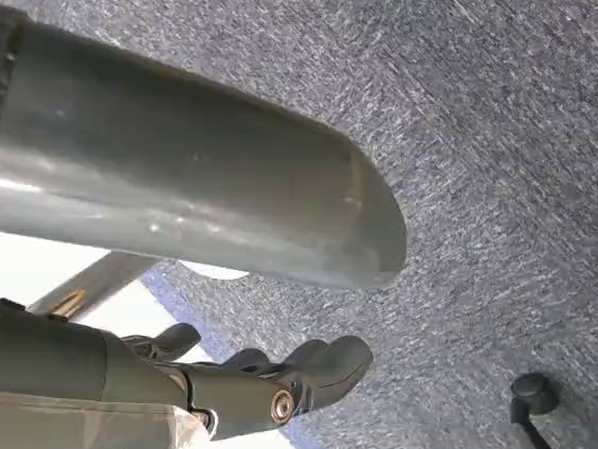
the spot at 533,277 depth value: 697mm.
the spot at 388,436 depth value: 1020mm.
the spot at 101,290 depth value: 684mm.
